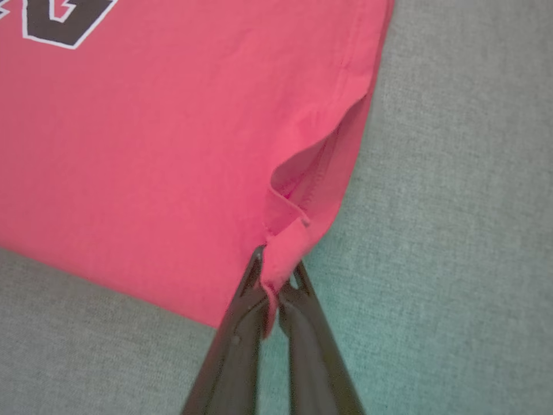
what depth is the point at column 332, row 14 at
Approximately 5.9 in.
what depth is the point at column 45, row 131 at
Approximately 5.1 in.
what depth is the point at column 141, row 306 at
Approximately 4.9 in.
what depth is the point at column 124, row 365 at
Approximately 4.8 in.
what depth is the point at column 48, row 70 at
Approximately 5.4 in.
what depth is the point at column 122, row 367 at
Approximately 4.8 in.
